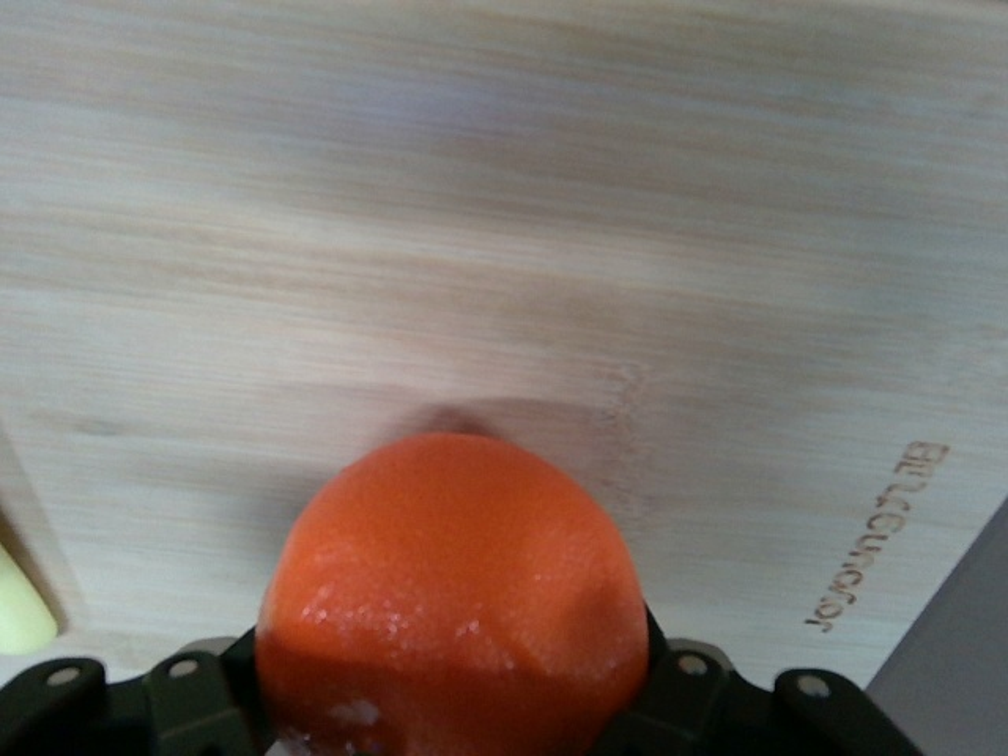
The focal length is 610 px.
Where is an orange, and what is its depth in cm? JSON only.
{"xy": [452, 605], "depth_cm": 10.4}
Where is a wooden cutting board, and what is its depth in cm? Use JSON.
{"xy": [681, 248], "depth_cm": 11.9}
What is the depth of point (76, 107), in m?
0.107
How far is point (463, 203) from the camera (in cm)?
11.5
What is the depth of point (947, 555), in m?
0.163
